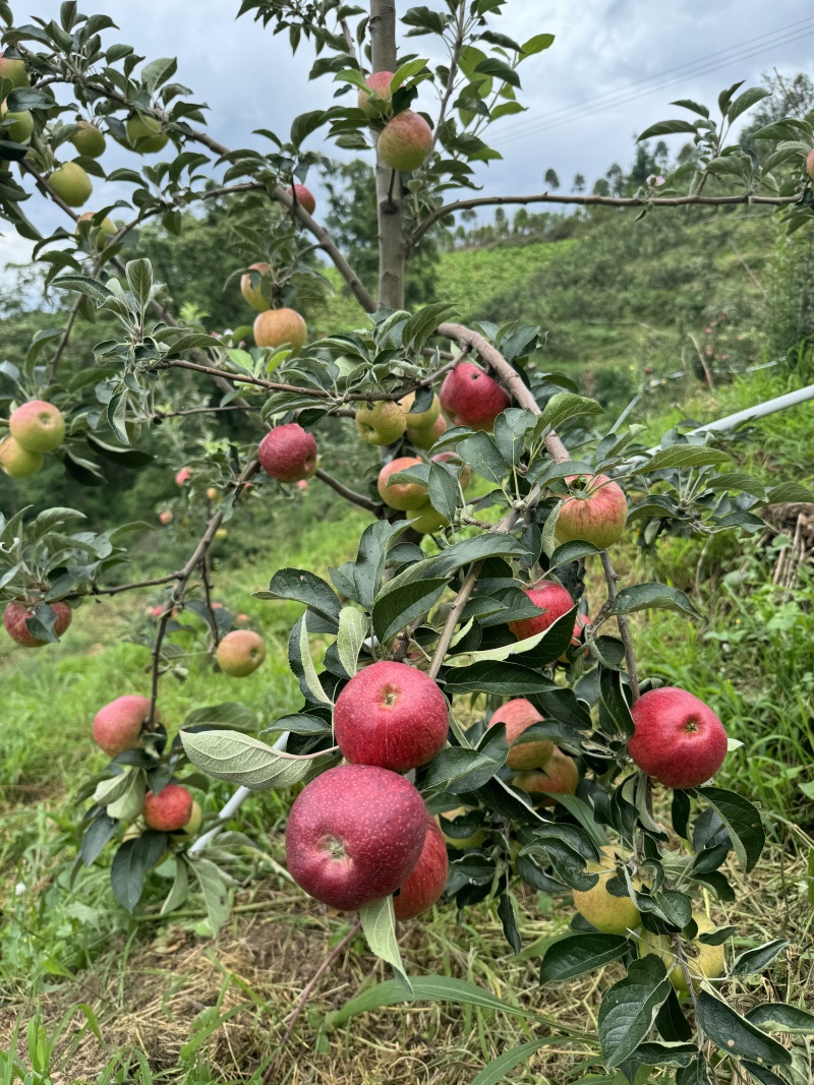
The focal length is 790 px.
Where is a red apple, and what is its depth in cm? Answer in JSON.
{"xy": [355, 836], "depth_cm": 42.7}
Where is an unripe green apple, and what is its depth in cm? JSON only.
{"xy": [605, 901], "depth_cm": 66.6}
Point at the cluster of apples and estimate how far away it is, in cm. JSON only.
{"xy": [374, 797], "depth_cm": 43.5}
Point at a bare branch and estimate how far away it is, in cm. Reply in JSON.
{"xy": [602, 201], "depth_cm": 103.5}
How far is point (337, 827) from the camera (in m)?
0.431
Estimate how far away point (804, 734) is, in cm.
117.5
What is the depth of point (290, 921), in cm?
114.7
